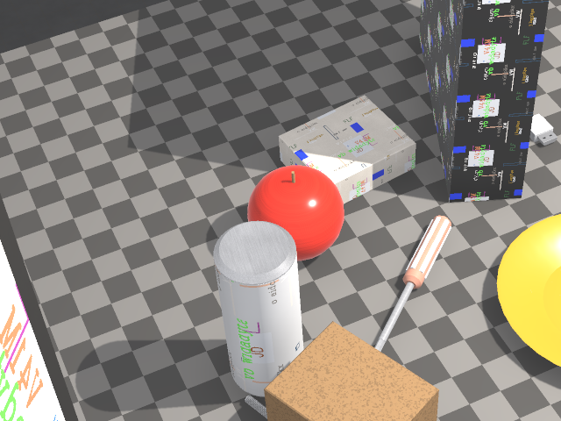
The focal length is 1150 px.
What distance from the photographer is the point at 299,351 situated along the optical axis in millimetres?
793

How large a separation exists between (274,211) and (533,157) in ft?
0.796

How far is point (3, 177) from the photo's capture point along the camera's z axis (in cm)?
97.7

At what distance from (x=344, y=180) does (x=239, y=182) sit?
0.095 metres

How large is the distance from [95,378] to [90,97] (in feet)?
1.012

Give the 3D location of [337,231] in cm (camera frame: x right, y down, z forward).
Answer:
(4.3, 1.6, 87.1)

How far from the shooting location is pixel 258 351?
2.517 feet

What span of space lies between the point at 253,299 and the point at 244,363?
0.076 m

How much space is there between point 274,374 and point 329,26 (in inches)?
16.45

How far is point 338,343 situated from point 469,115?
22.0 centimetres

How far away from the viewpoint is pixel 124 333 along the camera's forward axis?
2.812 feet

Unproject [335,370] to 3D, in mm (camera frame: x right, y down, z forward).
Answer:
(35, 101, 728)

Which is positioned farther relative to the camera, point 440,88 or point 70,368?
point 440,88

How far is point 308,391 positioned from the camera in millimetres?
719

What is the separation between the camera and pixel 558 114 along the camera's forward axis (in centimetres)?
99.0

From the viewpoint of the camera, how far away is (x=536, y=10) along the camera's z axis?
788 millimetres

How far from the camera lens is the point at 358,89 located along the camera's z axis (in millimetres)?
1027

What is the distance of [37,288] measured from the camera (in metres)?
0.892

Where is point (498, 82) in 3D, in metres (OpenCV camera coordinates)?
(0.157, -0.093, 0.834)
